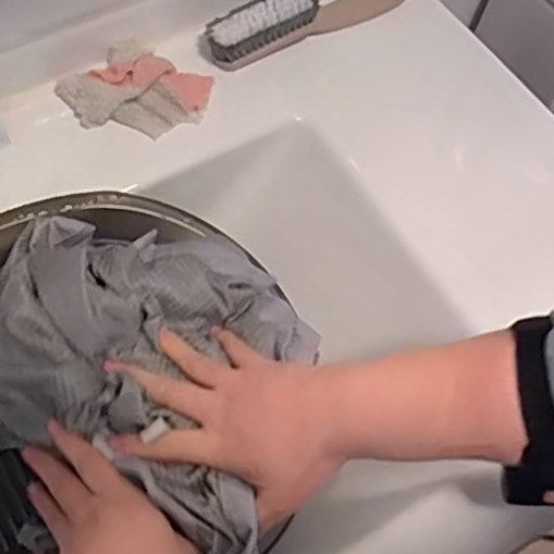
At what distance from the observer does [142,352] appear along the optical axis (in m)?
0.490

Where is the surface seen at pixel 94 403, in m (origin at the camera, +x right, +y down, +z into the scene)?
(-0.125, 0.086, 0.456)

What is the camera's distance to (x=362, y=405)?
0.408 meters

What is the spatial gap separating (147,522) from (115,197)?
0.263 m

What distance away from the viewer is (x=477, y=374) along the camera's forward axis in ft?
1.255

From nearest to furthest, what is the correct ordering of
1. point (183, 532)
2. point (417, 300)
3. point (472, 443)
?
point (472, 443)
point (183, 532)
point (417, 300)

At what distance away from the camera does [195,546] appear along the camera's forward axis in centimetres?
42.4

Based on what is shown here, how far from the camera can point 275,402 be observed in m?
0.426

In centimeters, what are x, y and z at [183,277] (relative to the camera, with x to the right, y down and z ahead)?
(-7.1, 0.0, 51.1)

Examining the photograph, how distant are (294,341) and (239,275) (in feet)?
0.229

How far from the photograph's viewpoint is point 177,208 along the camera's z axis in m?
0.566

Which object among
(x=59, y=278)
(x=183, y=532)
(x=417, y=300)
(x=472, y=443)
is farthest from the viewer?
(x=417, y=300)

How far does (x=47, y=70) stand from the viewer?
0.594m

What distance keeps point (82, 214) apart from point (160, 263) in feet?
0.280

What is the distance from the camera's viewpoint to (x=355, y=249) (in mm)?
590

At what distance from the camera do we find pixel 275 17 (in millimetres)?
604

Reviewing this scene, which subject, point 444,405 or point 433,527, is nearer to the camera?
point 444,405

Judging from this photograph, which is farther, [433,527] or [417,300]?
[417,300]

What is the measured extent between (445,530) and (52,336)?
291 mm

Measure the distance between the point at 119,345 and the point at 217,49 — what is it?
29.4 cm

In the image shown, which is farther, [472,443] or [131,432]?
[131,432]

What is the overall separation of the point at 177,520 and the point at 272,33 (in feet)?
1.375

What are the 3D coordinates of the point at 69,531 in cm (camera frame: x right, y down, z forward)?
(-13.4, 16.3, 43.1)
